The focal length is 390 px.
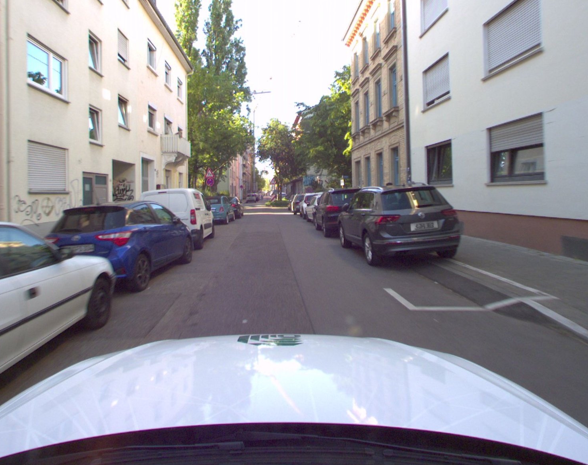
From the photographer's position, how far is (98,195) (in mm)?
13650

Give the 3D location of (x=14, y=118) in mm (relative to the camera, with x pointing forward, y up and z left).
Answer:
(8558, 2682, 6762)

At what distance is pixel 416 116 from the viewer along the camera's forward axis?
14846 mm

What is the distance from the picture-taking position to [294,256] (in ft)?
31.3

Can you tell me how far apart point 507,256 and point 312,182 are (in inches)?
1702

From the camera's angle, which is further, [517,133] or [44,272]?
[517,133]

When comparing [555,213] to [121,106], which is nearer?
[555,213]

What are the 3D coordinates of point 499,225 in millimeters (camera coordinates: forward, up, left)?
(10165, 220, -5109)

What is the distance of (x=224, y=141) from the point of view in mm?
34509

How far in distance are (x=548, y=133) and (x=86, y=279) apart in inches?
346

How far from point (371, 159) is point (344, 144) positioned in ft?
39.5

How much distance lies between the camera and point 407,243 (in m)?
7.77

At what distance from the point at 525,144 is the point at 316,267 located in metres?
5.49

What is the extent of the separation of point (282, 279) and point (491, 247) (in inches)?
216

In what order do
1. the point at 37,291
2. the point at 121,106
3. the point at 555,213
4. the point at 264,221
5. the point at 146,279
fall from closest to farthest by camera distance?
the point at 37,291, the point at 146,279, the point at 555,213, the point at 121,106, the point at 264,221

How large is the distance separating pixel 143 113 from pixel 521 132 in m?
16.2

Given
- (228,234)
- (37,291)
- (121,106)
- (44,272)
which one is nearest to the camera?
(37,291)

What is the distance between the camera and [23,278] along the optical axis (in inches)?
125

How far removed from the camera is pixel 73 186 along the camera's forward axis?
1162cm

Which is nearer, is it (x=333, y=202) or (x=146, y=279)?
(x=146, y=279)

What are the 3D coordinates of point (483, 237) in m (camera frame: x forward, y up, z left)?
(10.92, -0.08, -5.07)

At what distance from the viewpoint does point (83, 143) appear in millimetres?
12222

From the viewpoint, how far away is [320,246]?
11478 millimetres
